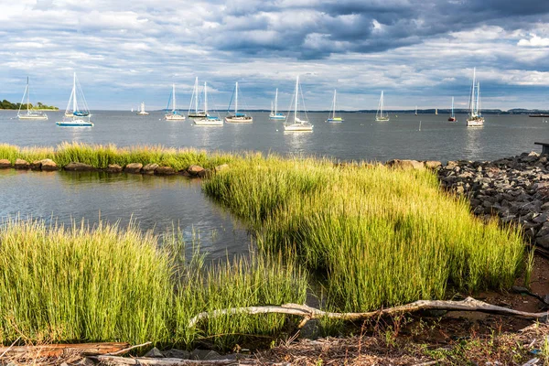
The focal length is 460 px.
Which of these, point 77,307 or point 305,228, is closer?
point 77,307

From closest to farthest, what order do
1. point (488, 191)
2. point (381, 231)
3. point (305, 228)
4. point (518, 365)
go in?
point (518, 365), point (381, 231), point (305, 228), point (488, 191)

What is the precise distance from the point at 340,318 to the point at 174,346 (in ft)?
7.23

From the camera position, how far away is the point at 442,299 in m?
7.22

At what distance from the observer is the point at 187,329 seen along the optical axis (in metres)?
5.50

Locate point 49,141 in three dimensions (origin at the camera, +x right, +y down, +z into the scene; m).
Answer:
(-32.18, -5.96, 66.44)

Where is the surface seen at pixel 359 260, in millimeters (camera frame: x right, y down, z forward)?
(1288, 1177, 7059)

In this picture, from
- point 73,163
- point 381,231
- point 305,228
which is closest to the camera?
point 381,231

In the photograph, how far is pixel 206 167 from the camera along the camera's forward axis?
24609 millimetres

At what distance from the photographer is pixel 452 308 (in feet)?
21.7

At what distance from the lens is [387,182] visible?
14375mm

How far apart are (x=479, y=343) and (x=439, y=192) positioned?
11.3 meters

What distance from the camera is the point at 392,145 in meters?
67.2

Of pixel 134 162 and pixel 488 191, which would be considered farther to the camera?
pixel 134 162

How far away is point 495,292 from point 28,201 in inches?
594

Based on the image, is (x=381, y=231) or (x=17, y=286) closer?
(x=17, y=286)

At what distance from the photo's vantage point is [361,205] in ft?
32.3

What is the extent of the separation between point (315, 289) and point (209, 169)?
15451 mm

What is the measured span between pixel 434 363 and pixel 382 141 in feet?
241

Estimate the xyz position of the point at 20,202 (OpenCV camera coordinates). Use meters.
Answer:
(-8.84, 0.69, 16.16)

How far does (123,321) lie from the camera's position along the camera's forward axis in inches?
211

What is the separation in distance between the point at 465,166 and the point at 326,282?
15905mm

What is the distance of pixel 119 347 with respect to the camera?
495 centimetres
